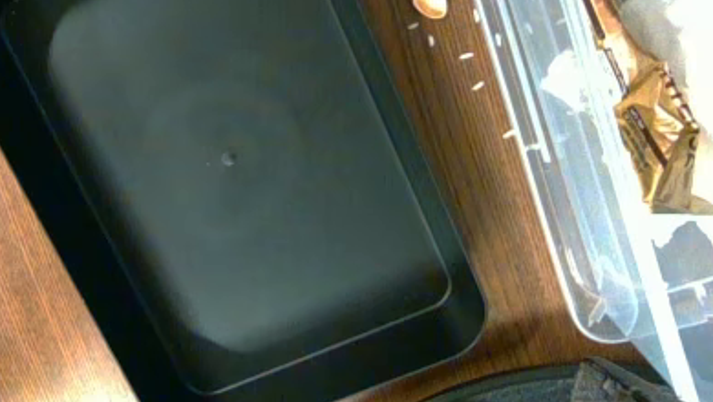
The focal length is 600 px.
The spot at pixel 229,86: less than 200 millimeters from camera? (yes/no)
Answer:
No.
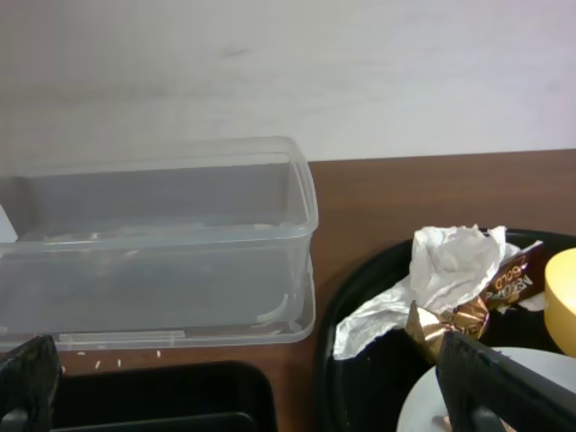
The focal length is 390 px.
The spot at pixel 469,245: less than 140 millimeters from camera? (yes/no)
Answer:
No.
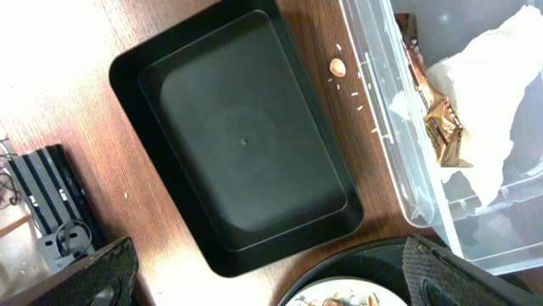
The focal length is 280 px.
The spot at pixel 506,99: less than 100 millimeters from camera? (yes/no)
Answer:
No.
